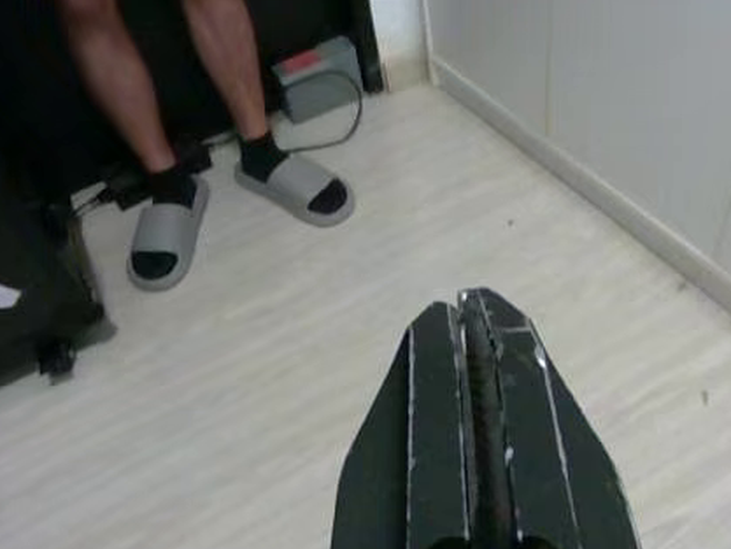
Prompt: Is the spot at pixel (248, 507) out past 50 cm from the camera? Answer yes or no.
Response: yes

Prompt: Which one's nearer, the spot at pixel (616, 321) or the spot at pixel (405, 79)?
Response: the spot at pixel (616, 321)

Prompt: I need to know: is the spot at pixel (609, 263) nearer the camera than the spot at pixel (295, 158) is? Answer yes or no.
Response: yes

